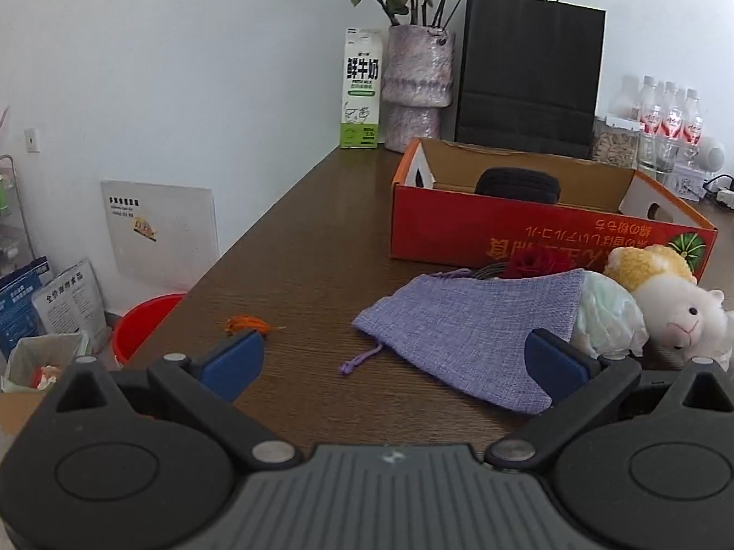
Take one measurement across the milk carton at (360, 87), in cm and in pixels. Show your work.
Actual span ≈ 7.0 cm
Endpoints: (343, 87), (380, 89)
Apparent span = sqrt((380 - 343)^2 + (89 - 87)^2) = 37 px
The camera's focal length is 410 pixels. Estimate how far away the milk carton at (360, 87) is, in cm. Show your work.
Distance from the camera = focal length * actual span / apparent span = 410 * 7.0 / 37 = 77.6 cm
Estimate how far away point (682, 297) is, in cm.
23.4
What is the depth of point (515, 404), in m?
0.207
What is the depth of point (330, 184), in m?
0.565
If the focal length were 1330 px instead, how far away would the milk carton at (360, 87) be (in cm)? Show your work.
Distance from the camera = focal length * actual span / apparent span = 1330 * 7.0 / 37 = 251.6 cm
